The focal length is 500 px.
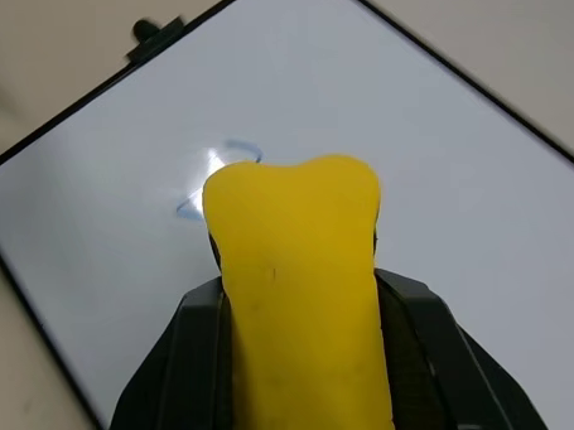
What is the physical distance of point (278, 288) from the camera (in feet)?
0.281

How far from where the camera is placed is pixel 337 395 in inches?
3.09

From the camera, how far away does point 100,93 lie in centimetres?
20.2

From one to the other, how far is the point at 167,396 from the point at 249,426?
21 millimetres

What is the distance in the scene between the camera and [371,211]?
9.7 cm

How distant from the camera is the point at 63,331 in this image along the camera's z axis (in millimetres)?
163

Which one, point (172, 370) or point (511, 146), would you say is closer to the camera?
point (172, 370)

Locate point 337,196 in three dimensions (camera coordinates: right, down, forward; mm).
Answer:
(10, -4, 98)

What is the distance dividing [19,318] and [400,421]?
14.4 centimetres

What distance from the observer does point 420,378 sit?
0.069 m

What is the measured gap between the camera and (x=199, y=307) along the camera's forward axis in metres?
0.081

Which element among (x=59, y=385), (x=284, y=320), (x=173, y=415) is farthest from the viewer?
(x=59, y=385)

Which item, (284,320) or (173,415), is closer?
(173,415)

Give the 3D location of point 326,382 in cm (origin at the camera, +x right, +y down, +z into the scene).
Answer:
(0.6, 2.7, 7.9)

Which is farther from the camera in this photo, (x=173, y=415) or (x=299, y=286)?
(x=299, y=286)

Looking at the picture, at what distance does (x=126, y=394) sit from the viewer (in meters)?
0.064

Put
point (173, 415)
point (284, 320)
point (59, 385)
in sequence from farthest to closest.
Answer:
point (59, 385) → point (284, 320) → point (173, 415)

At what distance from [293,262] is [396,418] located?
0.030m

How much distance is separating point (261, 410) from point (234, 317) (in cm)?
1.6

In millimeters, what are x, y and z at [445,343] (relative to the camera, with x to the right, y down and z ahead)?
(22, 18, 71)

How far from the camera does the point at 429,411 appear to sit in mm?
65
